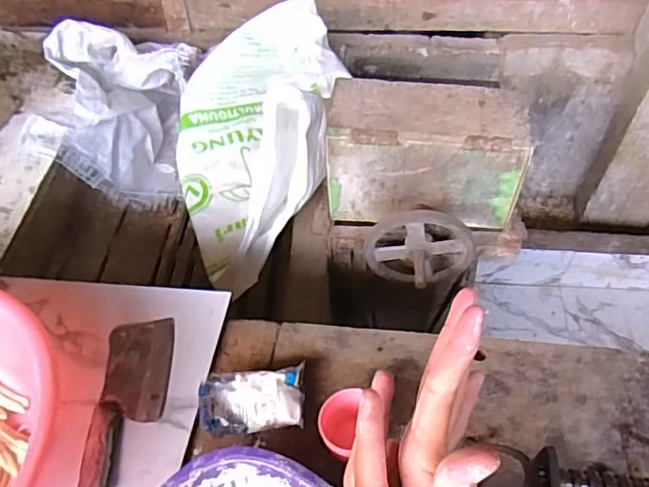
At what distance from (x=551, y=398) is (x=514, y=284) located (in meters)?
1.15

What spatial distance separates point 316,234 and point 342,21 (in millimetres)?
828

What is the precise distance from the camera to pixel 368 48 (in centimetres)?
167.8

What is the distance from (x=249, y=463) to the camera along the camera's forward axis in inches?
24.30

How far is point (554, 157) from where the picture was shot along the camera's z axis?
1.95m

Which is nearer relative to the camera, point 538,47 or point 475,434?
point 475,434

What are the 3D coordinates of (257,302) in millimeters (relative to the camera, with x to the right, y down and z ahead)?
(-150, 137, 1310)

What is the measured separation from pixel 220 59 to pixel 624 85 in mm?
1198

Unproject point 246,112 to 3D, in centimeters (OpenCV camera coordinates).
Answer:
(-17.8, -30.8, 140.0)

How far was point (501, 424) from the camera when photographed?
67.3 cm

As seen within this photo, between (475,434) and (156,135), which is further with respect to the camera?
(156,135)

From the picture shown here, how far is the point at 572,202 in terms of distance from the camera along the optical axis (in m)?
2.06

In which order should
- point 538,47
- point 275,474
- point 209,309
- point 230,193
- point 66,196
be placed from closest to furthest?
point 275,474 < point 209,309 < point 230,193 < point 66,196 < point 538,47

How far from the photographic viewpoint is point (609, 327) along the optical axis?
1.69m

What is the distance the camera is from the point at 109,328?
2.682 feet

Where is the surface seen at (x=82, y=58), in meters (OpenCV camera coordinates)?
(-0.598, -0.459, 1.550)

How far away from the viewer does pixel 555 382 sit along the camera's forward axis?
2.316ft

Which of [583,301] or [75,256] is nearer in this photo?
[75,256]

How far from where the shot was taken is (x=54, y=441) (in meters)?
0.69

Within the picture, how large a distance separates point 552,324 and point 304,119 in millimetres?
1097

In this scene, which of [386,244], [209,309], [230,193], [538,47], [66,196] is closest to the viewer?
[209,309]

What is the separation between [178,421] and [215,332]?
0.13 metres

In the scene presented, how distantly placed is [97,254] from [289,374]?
0.87 metres
